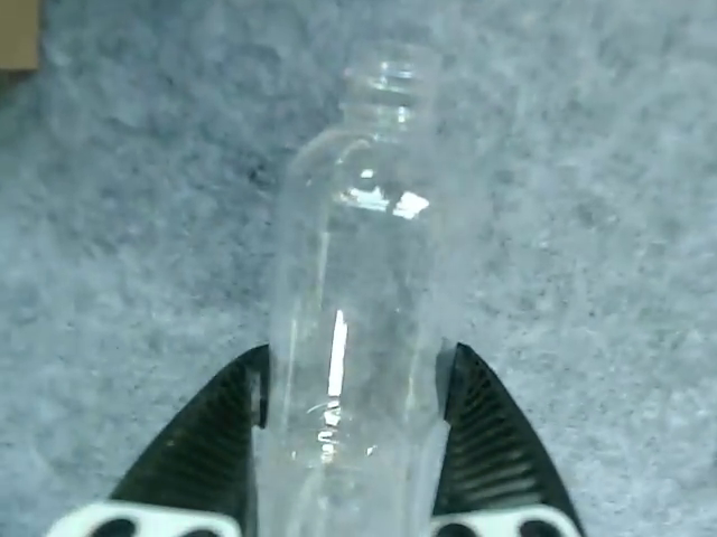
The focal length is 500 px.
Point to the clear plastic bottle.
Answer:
[353, 337]

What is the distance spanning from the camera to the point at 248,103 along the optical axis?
0.11m

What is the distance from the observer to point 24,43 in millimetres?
105

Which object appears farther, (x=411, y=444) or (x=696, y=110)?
(x=411, y=444)

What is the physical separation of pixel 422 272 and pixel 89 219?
0.270 feet

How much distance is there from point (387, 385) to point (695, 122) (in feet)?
0.32

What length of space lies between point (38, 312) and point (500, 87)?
0.423ft

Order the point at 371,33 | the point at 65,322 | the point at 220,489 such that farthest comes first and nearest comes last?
the point at 65,322, the point at 371,33, the point at 220,489

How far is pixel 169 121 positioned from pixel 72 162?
26 millimetres

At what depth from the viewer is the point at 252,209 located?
123 mm

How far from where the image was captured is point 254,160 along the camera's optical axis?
4.66 inches

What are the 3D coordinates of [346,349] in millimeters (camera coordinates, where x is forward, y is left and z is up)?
(129, 6, -21)

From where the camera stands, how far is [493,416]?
98mm

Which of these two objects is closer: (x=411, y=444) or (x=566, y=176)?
(x=566, y=176)

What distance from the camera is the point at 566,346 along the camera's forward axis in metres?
0.14

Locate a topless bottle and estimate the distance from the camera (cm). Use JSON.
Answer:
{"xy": [359, 281], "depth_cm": 12.2}

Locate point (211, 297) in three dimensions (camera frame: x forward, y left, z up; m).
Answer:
(0.132, 0.042, -0.007)

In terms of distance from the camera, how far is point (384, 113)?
11.1cm

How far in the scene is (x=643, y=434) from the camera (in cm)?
14.7
